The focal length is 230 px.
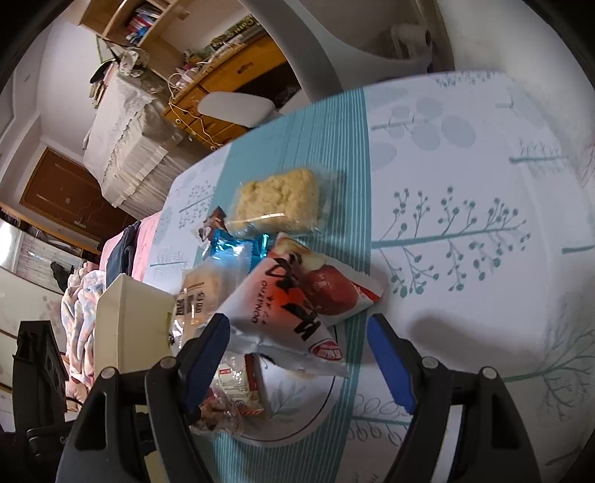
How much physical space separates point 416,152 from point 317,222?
10.9cm

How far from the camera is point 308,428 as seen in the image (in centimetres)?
14.1

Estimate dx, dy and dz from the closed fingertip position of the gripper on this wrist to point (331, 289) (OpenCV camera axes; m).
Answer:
(0.019, -0.016, 0.006)

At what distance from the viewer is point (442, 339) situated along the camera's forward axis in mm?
118

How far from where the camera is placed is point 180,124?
998mm

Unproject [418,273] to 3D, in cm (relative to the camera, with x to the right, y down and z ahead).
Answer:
(8.2, 1.2, 14.0)

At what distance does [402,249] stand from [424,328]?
0.058 metres

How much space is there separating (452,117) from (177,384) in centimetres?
27.7

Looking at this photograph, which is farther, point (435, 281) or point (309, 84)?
point (309, 84)

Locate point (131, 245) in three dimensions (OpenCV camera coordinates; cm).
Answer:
(-79.0, -5.3, 86.5)

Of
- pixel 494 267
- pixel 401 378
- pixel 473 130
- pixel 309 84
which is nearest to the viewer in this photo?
pixel 401 378

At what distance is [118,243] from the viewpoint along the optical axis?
0.896 meters

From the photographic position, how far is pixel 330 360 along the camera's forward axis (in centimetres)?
12.3

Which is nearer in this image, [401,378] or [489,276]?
[401,378]

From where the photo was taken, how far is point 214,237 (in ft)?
0.798

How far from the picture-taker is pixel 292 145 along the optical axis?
9.98 inches

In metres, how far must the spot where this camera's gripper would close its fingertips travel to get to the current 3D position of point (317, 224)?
0.080

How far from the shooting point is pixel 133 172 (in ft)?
4.242

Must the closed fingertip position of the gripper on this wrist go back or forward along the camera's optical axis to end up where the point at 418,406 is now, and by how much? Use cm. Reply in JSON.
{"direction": "back", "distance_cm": 7.5}

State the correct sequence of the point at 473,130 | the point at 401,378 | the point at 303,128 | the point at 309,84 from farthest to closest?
the point at 309,84 → the point at 303,128 → the point at 473,130 → the point at 401,378

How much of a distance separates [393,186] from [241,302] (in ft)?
0.474

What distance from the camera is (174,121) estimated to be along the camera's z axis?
97.3cm

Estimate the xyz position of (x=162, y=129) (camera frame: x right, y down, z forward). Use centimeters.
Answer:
(-82.6, -76.8, 103.9)

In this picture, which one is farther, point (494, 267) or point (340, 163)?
point (340, 163)

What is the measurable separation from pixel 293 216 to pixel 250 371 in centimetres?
13.7

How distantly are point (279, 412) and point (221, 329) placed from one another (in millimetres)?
112

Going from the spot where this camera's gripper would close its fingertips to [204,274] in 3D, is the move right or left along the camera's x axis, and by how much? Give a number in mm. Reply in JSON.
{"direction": "left", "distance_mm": 84}
